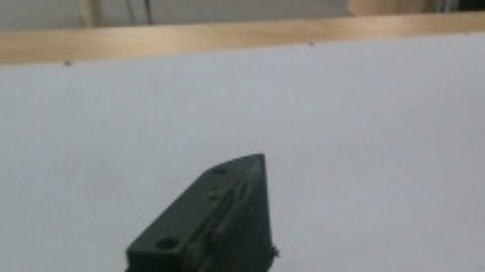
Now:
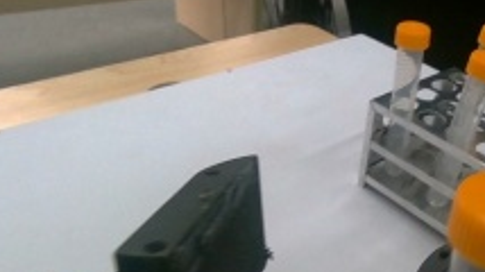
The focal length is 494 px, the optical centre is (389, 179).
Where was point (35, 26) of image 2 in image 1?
out of view
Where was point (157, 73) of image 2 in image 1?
[402, 29]
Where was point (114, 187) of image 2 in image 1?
[399, 96]
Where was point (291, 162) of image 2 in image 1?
out of view
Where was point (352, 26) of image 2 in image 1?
out of view
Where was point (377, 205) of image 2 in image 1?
out of view
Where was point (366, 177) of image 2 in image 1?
out of view
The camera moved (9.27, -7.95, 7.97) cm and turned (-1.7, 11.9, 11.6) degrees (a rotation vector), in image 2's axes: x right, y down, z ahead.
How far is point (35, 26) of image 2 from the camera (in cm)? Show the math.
In image 1: out of view, so can't triangulate
Depth ≈ 203.1 cm
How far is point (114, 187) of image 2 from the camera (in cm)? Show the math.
In image 1: (399, 96)
Lens distortion: small
Without the rotation = (399, 96) rotated by (1.7, -11.9, -11.6) degrees = (277, 89)
Parallax in x = 277 - 114 = 163 px
Pixels from centre = 277 - 389 = -112 px
Depth = (focal length * move right - pixels from centre * move ahead) / parallax = (494 * 9.27 - (-112) * 7.97) / 163 = (4579.38 - (-892.64)) / 163 = 5472.02 / 163 = 33.6 cm
